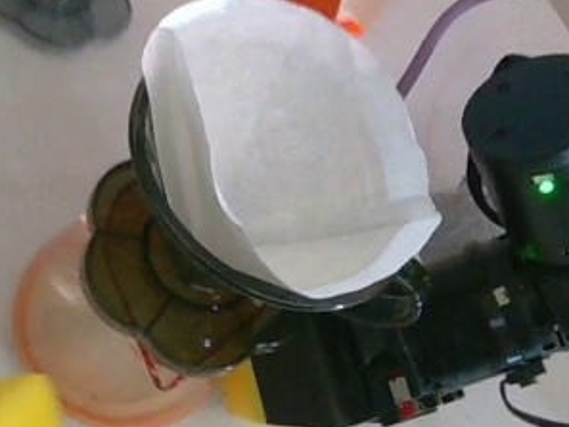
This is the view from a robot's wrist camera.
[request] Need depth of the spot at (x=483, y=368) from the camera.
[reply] Along the camera's viewing axis, the spot at (x=483, y=368) is 31.8 cm out.
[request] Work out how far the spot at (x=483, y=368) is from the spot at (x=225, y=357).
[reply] In the real scene, the spot at (x=483, y=368) and the spot at (x=225, y=357) are separated by 10.9 cm, point to point.
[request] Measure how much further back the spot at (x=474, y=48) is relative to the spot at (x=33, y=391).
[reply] Behind the spot at (x=33, y=391), at a greater camera distance, sits the spot at (x=474, y=48), by 56.4 cm.
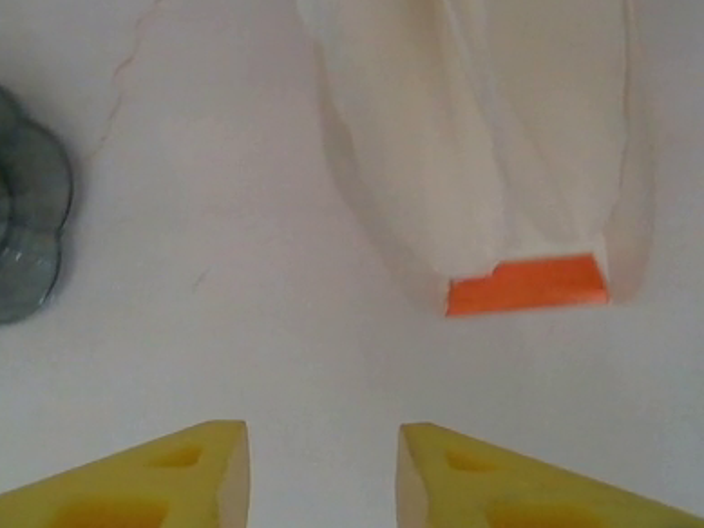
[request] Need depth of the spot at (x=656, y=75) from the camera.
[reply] Along the camera's viewing axis, the spot at (x=656, y=75) is 22.5 cm out.
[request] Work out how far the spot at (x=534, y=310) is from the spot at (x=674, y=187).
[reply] In the real scene, the spot at (x=534, y=310) and the spot at (x=674, y=187) are separated by 5.8 cm, point to point.
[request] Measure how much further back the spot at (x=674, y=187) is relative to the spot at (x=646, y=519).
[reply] Behind the spot at (x=646, y=519), at a greater camera distance, sits the spot at (x=674, y=187), by 15.7 cm.
